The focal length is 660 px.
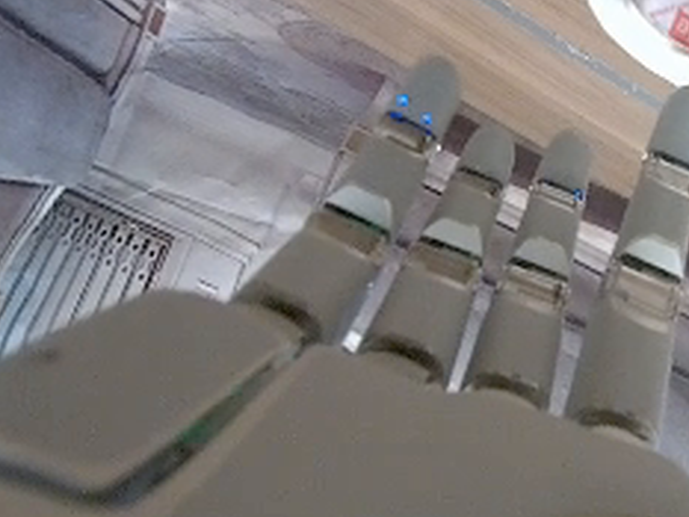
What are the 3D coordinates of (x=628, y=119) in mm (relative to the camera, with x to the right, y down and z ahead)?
(158, -75, 349)

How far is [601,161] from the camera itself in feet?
1.589

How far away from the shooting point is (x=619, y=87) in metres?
0.308

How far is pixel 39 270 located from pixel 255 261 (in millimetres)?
165

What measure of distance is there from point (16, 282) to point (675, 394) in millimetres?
544

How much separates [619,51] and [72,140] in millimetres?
487

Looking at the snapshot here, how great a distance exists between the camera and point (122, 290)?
24.28 inches

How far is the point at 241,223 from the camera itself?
1.960ft

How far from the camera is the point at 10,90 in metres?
0.630

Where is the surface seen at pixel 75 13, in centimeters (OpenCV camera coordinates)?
(-19.3, -17.8, 61.5)

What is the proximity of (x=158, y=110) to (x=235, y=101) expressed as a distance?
60 mm

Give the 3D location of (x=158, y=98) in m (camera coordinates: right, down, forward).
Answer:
(-0.139, -0.121, 0.623)

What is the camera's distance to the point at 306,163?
0.588 metres

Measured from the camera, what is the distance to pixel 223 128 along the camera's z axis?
23.92 inches

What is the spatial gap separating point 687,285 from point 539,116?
224 mm

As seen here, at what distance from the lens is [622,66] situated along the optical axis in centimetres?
28.1

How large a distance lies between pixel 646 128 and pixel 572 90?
0.157 ft

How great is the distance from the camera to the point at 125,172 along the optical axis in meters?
0.628
